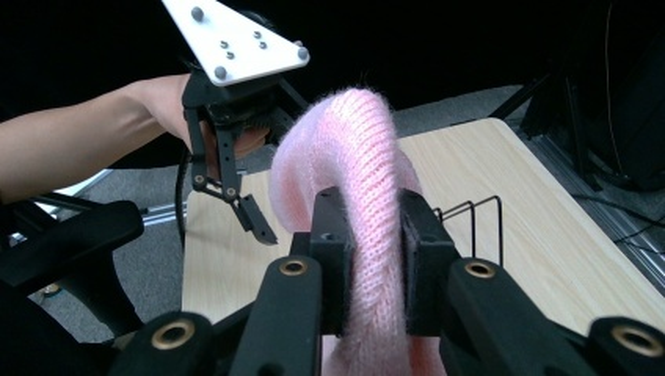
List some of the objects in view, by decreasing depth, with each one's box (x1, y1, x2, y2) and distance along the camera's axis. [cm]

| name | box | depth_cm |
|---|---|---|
| black wire rack | [433, 196, 503, 266] | 52.9 |
| black office chair | [0, 201, 144, 337] | 48.3 |

